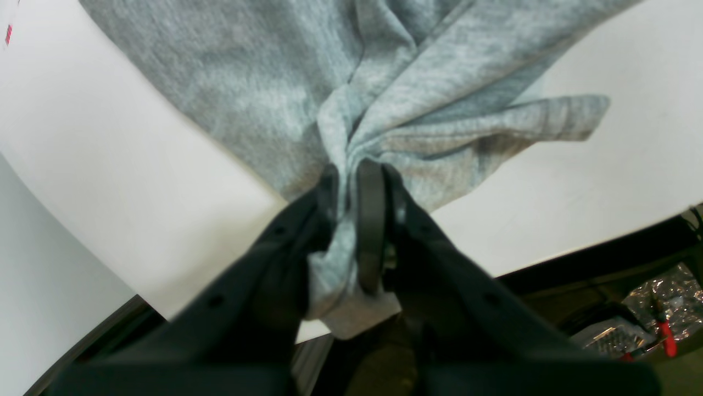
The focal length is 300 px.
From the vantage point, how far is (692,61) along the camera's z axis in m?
0.098

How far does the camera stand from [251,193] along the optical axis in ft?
0.689

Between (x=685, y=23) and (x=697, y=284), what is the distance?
0.440 metres

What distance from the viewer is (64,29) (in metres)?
0.200

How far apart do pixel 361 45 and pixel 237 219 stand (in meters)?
0.159

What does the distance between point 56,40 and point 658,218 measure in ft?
1.224

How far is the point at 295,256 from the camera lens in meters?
0.083

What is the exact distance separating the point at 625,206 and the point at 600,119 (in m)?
0.042

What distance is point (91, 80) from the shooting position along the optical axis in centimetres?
21.4

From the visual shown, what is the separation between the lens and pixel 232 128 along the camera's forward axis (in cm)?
16.4

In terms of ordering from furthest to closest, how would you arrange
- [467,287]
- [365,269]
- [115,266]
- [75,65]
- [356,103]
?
1. [115,266]
2. [75,65]
3. [356,103]
4. [365,269]
5. [467,287]

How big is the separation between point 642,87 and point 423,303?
0.371 feet

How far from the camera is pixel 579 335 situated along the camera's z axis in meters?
0.440

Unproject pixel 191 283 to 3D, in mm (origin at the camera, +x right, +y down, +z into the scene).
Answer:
(-171, 85, 307)

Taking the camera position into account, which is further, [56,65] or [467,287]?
[56,65]

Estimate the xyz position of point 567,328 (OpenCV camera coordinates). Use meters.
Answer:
(0.321, 0.195, 0.452)

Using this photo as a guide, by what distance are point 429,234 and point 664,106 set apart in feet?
0.342

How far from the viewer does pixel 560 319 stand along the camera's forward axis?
450mm

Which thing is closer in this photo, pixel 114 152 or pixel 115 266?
pixel 114 152

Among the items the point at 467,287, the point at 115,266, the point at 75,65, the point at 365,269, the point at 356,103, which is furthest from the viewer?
the point at 115,266

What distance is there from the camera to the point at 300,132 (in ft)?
0.501

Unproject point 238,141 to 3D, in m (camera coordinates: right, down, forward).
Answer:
(-0.067, -0.033, 0.168)

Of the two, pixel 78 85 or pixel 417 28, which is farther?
pixel 78 85
